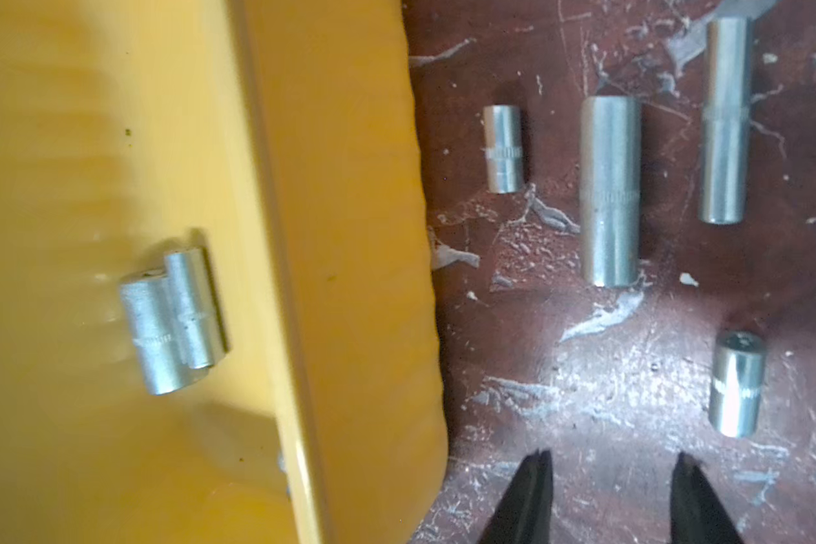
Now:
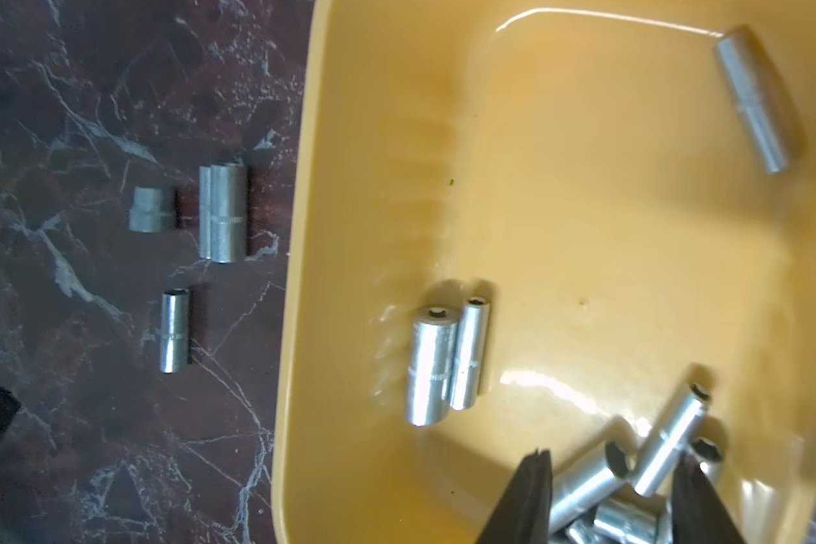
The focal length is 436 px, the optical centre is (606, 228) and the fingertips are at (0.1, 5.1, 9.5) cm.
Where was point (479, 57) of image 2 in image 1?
out of view
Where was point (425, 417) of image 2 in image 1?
[170, 384]
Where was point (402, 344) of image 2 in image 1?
[121, 315]
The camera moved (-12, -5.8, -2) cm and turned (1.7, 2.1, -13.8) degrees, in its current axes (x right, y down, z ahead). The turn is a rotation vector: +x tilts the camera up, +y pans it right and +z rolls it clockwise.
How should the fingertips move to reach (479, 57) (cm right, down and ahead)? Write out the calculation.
In image 1: out of view, so can't triangulate
Depth ≈ 18.1 cm
Right of the camera ≈ -5.3 cm
Down from the camera ≈ -6.6 cm
Offset = (right, down, depth) − fingertips = (-5.3, -6.6, 18.1) − (0.1, 5.1, 9.5) = (-5.4, -11.7, 8.6) cm
Is that point where the fingertips would close? no
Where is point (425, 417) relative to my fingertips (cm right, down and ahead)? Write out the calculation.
In image 1: (170, 384)
Lens distortion: small
With the camera's turn undone = (170, 384) rotated by (-1.7, -2.1, 13.8) degrees = (105, 289)
Shift in x = 105 − 425 = -320 px
Pixels from centre = 105 − 606 = -501 px
Depth = (focal length × move right − pixels from centre × move ahead) ÷ shift = (436 × (-12) − (-501) × (-2)) ÷ (-320) = (-5232 − 1002) ÷ (-320) = -6234 ÷ (-320) = 19.5 cm
Right of the camera ≈ -8.1 cm
Down from the camera ≈ 7.9 cm
Offset = (right, down, depth) − fingertips = (-8.1, 7.9, 19.5) − (0.1, 5.1, 9.5) = (-8.2, 2.8, 10.0) cm
Is that point where the fingertips would close? no
